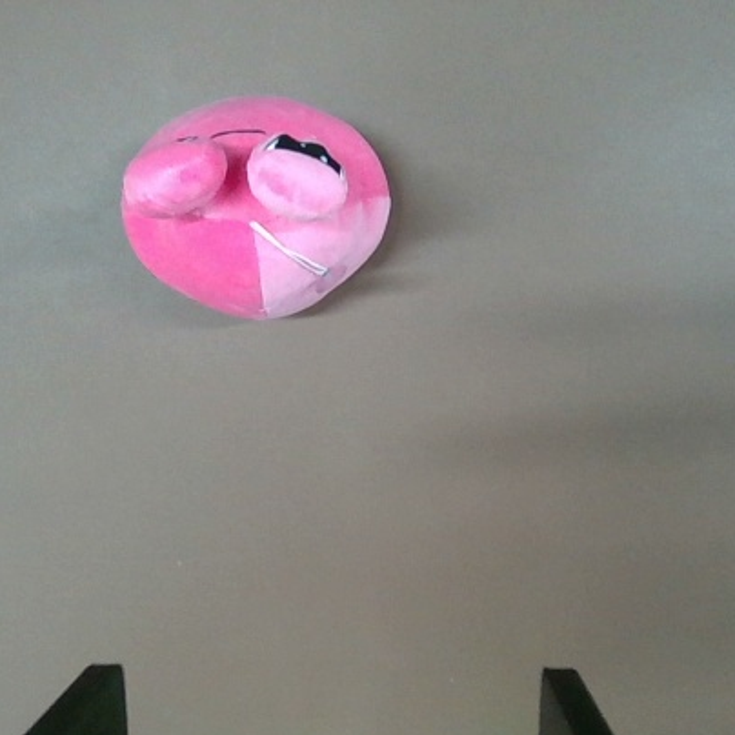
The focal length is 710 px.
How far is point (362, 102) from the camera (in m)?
0.56
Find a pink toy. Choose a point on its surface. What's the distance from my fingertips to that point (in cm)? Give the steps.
Where the fingertips would meet: at (336, 711), depth ≈ 16.4 cm
Pink toy: at (255, 204), depth ≈ 40.4 cm
Ahead = object depth - fingertip depth = 40.4 - 16.4 = 24.0 cm
Right of the fingertips ≈ -6.1 cm
Down from the fingertips ≈ -20.0 cm
Straight-line distance = sqrt(ahead^2 + right^2 + down^2) = sqrt(24.0^2 + (-6.1)^2 + (-20.0)^2) = 31.8 cm
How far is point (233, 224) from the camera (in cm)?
41.7
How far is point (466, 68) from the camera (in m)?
0.55
